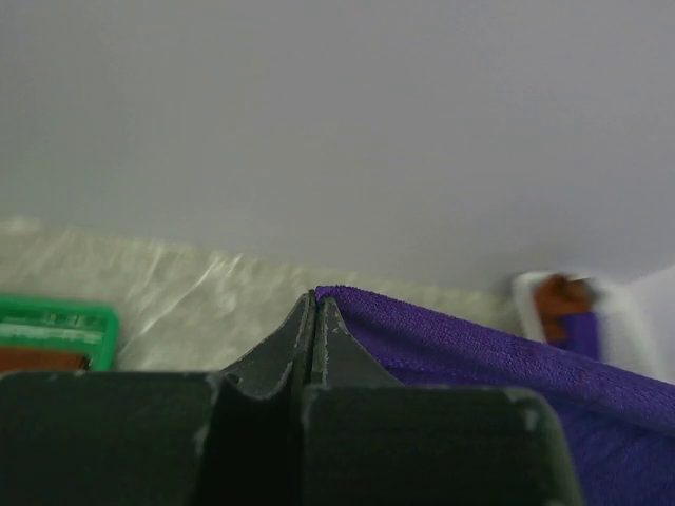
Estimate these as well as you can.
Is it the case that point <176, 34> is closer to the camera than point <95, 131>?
yes
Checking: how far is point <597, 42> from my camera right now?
Looks like 12.5 inches.
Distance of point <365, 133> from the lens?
It's about 15.5 inches away.
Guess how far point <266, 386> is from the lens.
Maybe 2.8 inches.
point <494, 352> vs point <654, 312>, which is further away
Point <654, 312>, by depth.
